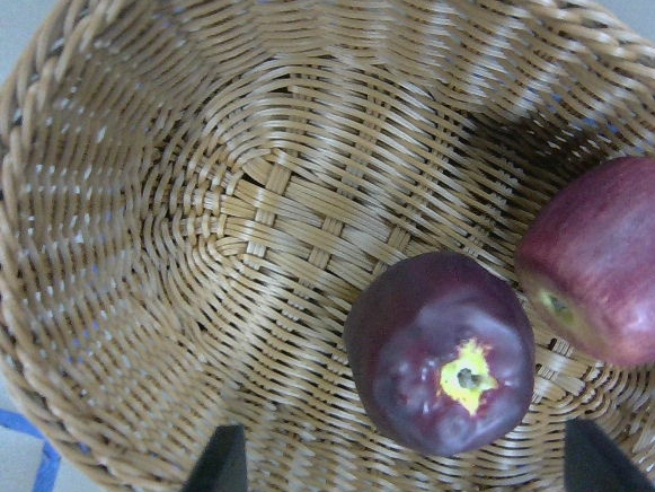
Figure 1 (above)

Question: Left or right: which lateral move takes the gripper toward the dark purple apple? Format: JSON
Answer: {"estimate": "right"}

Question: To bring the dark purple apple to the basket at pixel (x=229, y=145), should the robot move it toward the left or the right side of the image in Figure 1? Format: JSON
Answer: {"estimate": "left"}

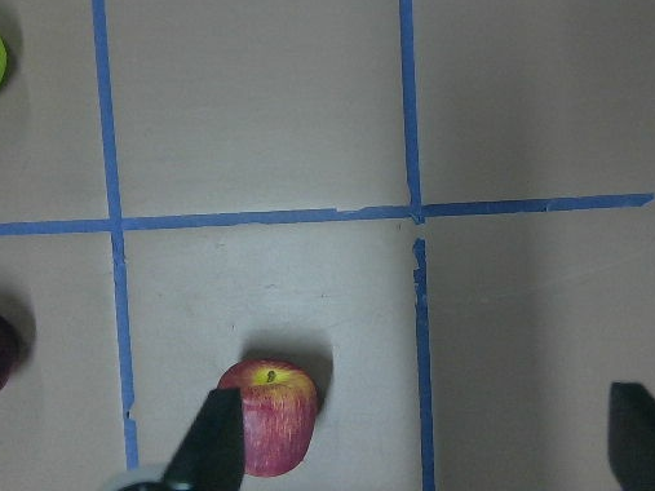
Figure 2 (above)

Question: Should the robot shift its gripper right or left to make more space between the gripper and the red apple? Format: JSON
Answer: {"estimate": "right"}

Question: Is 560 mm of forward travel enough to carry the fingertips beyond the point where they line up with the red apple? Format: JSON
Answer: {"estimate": true}

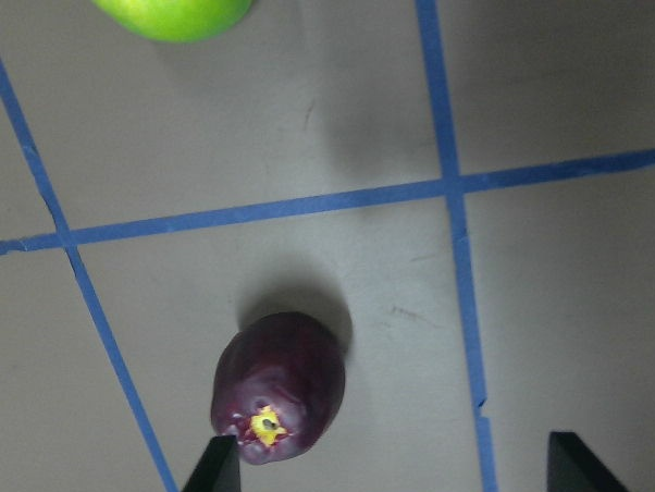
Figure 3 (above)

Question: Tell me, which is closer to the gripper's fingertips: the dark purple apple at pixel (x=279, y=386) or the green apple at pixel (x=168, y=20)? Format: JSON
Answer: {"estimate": "dark purple apple"}

